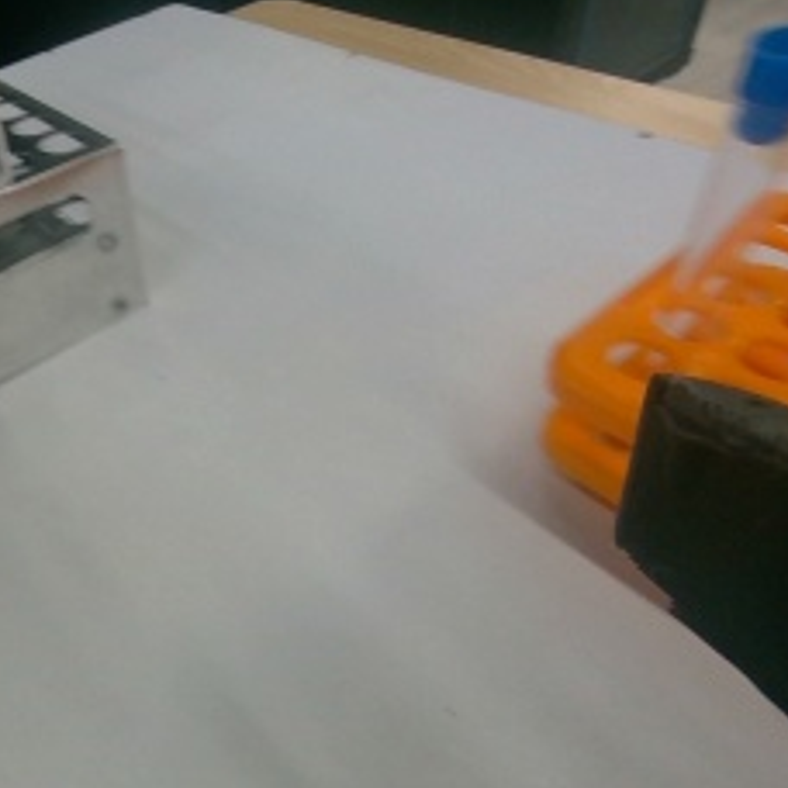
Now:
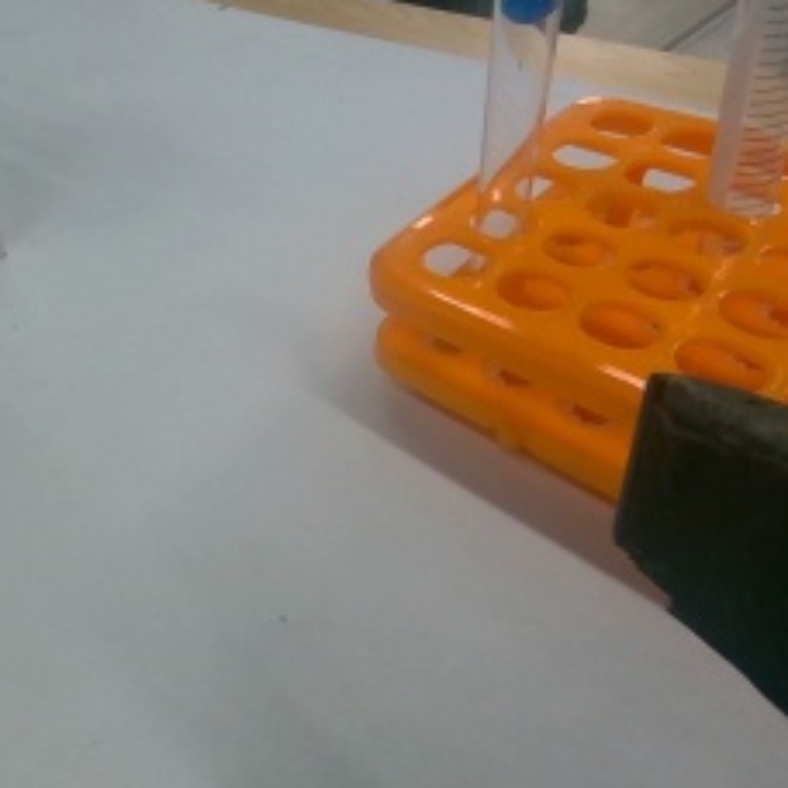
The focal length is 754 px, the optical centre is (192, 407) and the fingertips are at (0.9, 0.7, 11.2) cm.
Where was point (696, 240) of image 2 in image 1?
out of view
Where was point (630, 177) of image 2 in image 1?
out of view
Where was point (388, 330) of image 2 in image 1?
[557, 420]
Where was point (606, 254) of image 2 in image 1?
out of view
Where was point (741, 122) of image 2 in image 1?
out of view
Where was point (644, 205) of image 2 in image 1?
out of view
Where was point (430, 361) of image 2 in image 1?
[595, 454]
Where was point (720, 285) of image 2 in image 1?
out of view
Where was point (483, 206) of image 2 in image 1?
[667, 304]
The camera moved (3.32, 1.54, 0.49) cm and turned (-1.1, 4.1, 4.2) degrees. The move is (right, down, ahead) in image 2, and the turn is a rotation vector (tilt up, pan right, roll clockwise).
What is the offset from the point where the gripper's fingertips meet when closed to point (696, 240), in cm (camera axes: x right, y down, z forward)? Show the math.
In image 1: out of view, so can't triangulate
Estimated depth: about 19.8 cm
Right of the camera: about 13.4 cm
Down from the camera: about -4.4 cm
Offset = (right, down, depth) - fingertips = (13.4, -4.4, 19.8) - (0.9, 0.7, 11.2) = (12.5, -5.1, 8.6) cm
Would closing now pinch that exact spot? no
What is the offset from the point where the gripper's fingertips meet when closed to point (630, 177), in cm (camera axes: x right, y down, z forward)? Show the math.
In image 1: out of view, so can't triangulate
Estimated depth: about 22.2 cm
Right of the camera = (x - centre x) * depth / focal length = (630 - 192) * 22.2 / 754 = 12.9 cm
Down from the camera = (y - centre y) * depth / focal length = (177 - 407) * 22.2 / 754 = -6.8 cm
Offset = (right, down, depth) - fingertips = (12.9, -6.8, 22.2) - (0.9, 0.7, 11.2) = (12.0, -7.5, 11.0) cm
Would closing now pinch that exact spot? no
